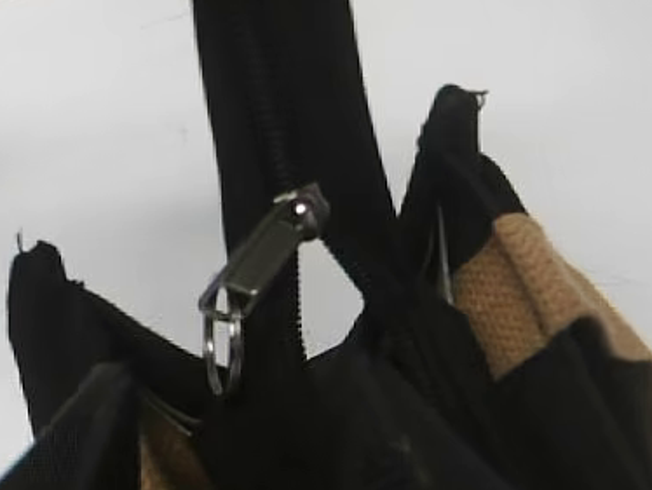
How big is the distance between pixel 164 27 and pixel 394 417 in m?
0.362

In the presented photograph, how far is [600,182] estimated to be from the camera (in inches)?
16.39

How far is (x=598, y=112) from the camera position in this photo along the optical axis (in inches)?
17.05

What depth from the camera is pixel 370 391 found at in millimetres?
107

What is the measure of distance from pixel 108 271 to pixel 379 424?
0.952 ft

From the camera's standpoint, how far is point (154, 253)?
372 mm

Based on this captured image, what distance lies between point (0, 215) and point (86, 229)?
4.5 centimetres

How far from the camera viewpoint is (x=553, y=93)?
439 millimetres

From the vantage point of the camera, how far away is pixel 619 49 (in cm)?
44.8

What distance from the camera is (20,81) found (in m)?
0.420

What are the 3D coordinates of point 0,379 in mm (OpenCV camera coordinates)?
(-138, 57, 354)

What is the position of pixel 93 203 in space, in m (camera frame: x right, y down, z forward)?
(-0.107, -0.019, 0.388)

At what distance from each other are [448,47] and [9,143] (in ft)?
0.748

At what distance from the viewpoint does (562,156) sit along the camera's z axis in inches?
16.66

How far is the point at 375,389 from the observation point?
107mm

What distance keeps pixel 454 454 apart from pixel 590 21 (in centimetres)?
40.6

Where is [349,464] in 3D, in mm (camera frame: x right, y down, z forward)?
(3, 28, 110)

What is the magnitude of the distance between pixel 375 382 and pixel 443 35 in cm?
37.2
